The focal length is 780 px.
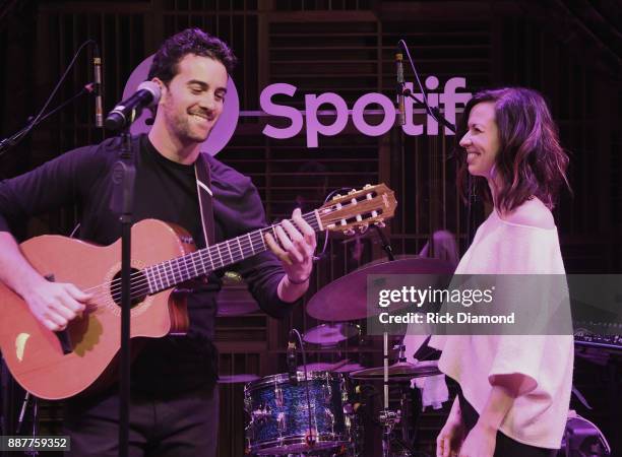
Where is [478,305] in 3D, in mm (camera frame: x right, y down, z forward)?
(529, 243, 2473)

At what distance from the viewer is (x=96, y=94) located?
4.55 metres

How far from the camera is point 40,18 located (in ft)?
21.1

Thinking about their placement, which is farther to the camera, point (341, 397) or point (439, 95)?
point (439, 95)

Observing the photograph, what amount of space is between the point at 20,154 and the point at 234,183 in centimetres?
367

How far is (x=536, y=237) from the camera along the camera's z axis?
2.32m

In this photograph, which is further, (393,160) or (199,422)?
(393,160)

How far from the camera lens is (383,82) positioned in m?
6.46

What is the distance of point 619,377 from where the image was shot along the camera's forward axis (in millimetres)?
5121

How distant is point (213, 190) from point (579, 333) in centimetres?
303

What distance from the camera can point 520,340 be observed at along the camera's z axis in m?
2.28

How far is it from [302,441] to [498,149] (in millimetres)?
2949

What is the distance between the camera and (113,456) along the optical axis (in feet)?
8.34

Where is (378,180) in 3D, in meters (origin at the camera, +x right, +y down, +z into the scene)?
(0.55, -0.40, 6.41)

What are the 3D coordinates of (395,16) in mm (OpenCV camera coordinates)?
(701, -1752, 6457)

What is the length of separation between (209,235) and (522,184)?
1.11m

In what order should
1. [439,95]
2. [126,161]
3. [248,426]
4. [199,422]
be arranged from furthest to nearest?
[439,95] → [248,426] → [199,422] → [126,161]

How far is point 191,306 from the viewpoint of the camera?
9.22 feet

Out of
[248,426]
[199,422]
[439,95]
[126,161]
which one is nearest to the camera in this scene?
[126,161]

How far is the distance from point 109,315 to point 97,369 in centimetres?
19

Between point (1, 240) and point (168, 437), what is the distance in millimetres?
971

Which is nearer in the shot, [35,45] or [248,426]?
[248,426]

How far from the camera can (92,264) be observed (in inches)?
110
